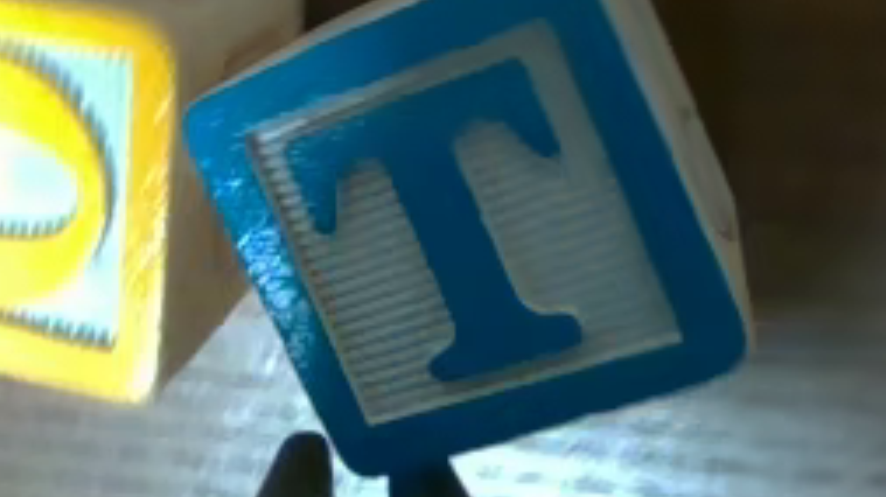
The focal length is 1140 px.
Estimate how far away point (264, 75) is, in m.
0.08
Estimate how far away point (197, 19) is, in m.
0.09
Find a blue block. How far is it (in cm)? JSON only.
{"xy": [457, 162], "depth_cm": 7.6}
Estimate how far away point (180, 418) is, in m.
0.12
